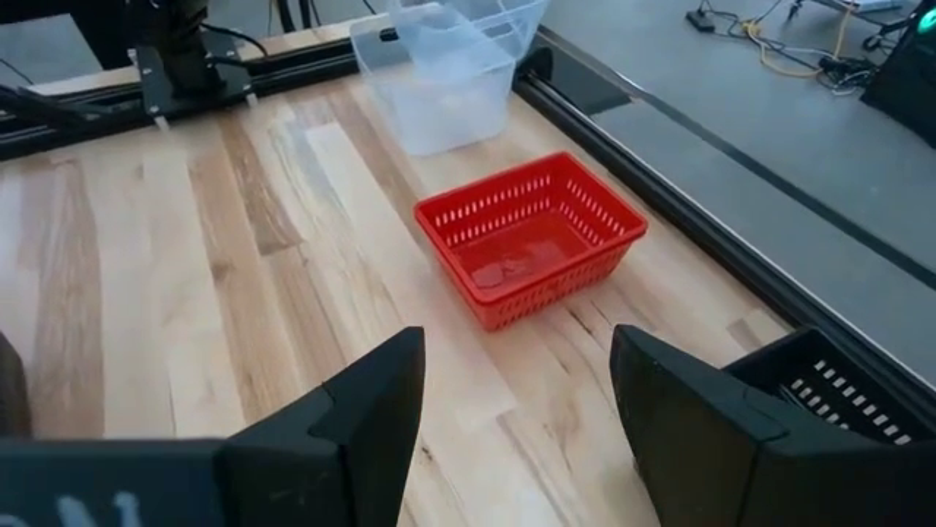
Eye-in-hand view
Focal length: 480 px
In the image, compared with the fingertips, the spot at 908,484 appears lower.
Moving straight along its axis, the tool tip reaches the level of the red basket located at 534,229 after 13.2 inches.
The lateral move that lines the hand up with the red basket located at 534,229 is 1.7 inches right.
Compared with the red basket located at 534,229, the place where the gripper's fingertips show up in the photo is lower.
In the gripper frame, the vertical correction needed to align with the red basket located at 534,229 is 2.6 inches down.
